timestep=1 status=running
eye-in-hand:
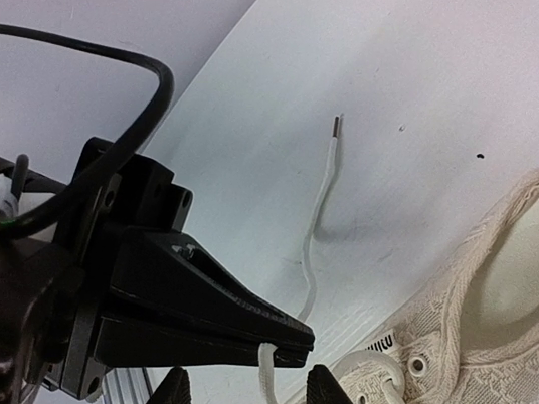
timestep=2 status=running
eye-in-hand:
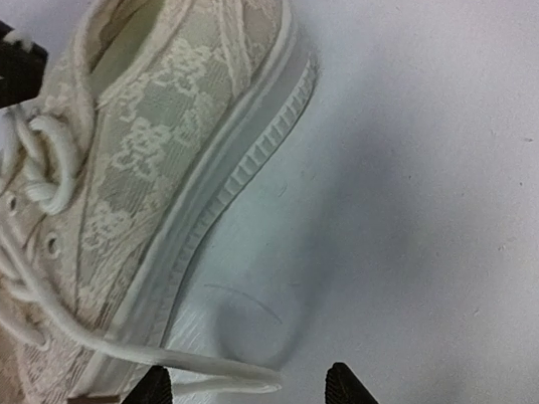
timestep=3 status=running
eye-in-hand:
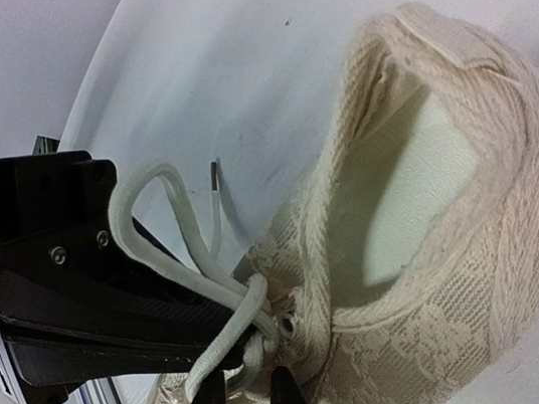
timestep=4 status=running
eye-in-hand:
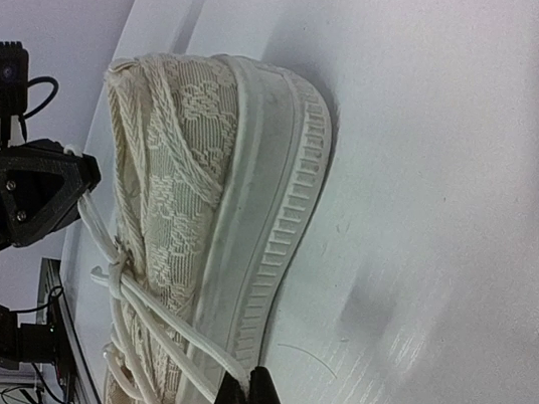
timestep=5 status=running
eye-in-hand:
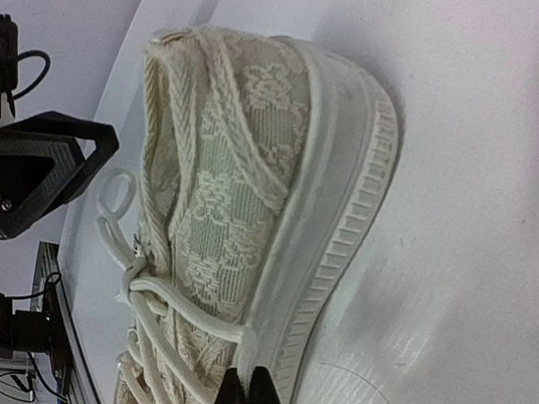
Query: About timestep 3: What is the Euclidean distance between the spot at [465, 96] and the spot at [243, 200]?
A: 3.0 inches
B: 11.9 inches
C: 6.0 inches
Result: C
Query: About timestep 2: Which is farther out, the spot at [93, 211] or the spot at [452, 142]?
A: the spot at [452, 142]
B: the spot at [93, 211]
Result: A
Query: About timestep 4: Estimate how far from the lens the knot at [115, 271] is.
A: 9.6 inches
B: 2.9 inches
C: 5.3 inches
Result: C
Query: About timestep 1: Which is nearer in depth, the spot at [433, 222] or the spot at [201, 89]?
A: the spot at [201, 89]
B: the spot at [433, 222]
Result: B
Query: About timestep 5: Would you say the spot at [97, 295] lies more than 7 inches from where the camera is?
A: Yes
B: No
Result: A
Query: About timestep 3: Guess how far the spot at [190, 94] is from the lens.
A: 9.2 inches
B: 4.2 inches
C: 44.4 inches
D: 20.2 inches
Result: A
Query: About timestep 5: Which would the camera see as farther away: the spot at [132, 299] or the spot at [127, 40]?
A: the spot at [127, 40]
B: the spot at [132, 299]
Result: A
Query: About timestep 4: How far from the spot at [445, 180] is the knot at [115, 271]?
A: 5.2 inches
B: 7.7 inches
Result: A
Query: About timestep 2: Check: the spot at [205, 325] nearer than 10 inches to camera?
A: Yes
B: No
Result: A
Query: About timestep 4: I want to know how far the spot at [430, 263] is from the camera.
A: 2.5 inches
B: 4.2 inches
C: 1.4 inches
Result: B
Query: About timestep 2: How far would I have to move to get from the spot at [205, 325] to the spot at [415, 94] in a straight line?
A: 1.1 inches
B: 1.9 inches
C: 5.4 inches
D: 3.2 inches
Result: C
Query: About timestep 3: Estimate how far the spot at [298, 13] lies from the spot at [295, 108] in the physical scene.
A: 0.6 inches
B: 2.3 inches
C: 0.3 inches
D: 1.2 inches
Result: B
